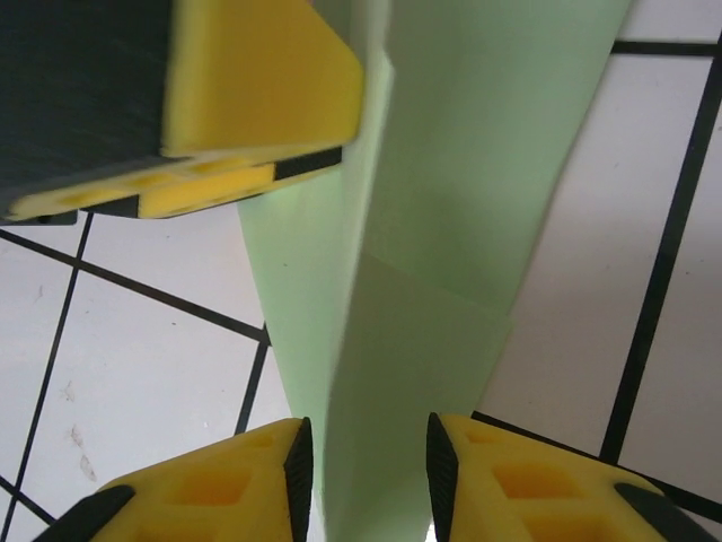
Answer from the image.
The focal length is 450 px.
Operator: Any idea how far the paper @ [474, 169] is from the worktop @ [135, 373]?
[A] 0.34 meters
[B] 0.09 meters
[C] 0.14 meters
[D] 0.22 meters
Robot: C
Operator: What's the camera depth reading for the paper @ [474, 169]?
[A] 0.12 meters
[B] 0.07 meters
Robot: A
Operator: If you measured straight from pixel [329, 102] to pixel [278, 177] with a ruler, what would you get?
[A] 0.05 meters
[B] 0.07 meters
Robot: A
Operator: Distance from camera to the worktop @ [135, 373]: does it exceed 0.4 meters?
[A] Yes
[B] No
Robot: B
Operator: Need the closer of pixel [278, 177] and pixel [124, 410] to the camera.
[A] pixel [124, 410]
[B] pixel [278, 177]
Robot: B
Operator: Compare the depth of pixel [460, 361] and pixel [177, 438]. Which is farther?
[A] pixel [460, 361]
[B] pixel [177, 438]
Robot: B
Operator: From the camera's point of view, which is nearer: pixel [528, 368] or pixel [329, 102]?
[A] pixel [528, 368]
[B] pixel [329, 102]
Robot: B
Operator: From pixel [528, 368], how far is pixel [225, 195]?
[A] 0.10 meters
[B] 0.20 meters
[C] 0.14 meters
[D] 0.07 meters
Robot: A
